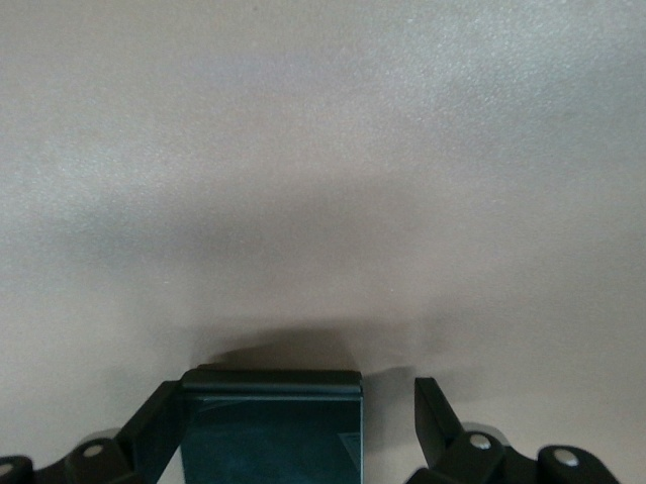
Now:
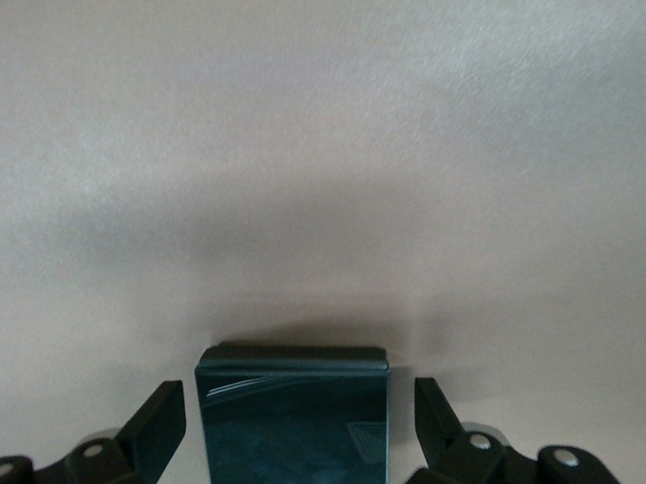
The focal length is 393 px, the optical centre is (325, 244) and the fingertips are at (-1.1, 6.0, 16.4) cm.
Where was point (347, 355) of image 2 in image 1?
[321, 378]
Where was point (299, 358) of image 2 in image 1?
[277, 379]
